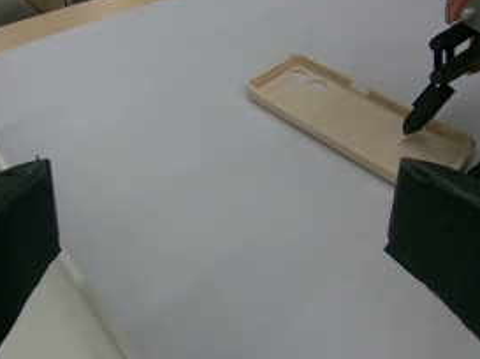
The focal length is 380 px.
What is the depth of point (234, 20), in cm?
44.0
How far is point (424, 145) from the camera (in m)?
0.296
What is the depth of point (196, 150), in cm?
28.6
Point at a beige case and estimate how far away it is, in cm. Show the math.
Pixel: (347, 117)
Edge pixels: (258, 77), (437, 162)
Span in the image = sqrt((437 - 258)^2 + (162 - 77)^2) = 198 px
True span: about 15.8 cm
Depth = focal length * true span / span in the image = 380 * 15.8 / 198 = 30.3 cm
